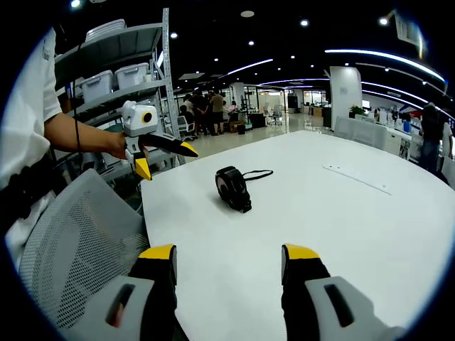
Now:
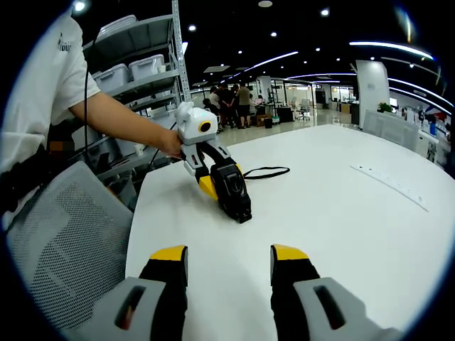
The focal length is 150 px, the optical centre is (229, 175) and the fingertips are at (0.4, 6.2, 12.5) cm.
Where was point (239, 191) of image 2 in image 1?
[242, 189]
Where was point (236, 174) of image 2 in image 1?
[239, 175]
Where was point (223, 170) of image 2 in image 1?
[230, 173]
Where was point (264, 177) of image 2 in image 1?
[253, 179]
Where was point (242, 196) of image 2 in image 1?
[244, 193]
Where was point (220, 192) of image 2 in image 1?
[227, 190]
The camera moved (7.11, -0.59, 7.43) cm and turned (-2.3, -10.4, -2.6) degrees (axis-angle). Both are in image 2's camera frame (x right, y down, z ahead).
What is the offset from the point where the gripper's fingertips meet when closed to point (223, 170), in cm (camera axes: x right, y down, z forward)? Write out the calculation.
Match in image 1: (230, 173)
Lens distortion: small
Without the rotation = (230, 173) rotated by (2.3, 10.4, 2.6) degrees = (258, 168)
Parallax in x = 258 − 223 = 35 px
Pixels from centre = 258 − 229 = 29 px
Depth = (focal length × move right − pixels from centre × move ahead) ÷ parallax = (150 × 7.11 − 29 × 7.43) ÷ 35 = (1066.5 − 215.47) ÷ 35 = 851.03 ÷ 35 = 24.3 cm
Right of the camera = (x − centre x) × depth ÷ focal length = (223 − 229) × 24.3 ÷ 150 = -1.0 cm
Down from the camera = (y − centre y) × depth ÷ focal length = (170 − 175) × 24.3 ÷ 150 = -0.8 cm
Offset = (right, down, depth) − fingertips = (-1.0, -0.8, 24.3) − (0.4, 6.2, 12.5) = (-1.4, -7.0, 11.8) cm
Between the fingers? no
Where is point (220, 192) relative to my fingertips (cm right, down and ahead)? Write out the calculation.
Match in image 1: (227, 190)
Lens distortion: small
Without the rotation = (227, 190) rotated by (2.3, 10.4, 2.6) degrees = (254, 185)
Parallax in x = 254 − 220 = 34 px
Pixels from centre = 254 − 229 = 25 px
Depth = (focal length × move right − pixels from centre × move ahead) ÷ parallax = (150 × 7.11 − 25 × 7.43) ÷ 34 = (1066.5 − 185.75) ÷ 34 = 880.75 ÷ 34 = 25.9 cm
Right of the camera = (x − centre x) × depth ÷ focal length = (220 − 229) × 25.9 ÷ 150 = -1.6 cm
Down from the camera = (y − centre y) × depth ÷ focal length = (192 − 175) × 25.9 ÷ 150 = 2.9 cm
Offset = (right, down, depth) − fingertips = (-1.6, 2.9, 25.9) − (0.4, 6.2, 12.5) = (-2.0, -3.3, 13.4) cm
Between the fingers? no
